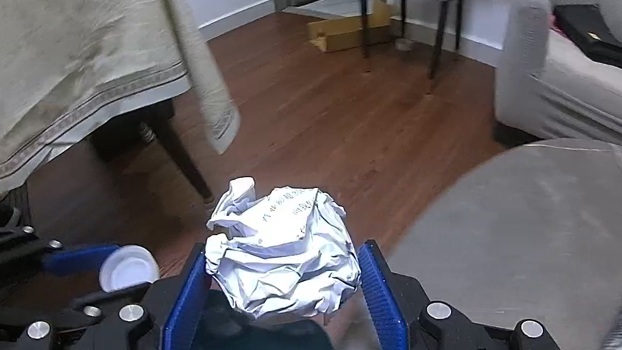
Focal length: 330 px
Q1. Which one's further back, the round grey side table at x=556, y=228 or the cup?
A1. The cup

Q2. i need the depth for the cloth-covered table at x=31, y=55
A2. 34.2 centimeters

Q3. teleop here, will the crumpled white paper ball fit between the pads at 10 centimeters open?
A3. Yes

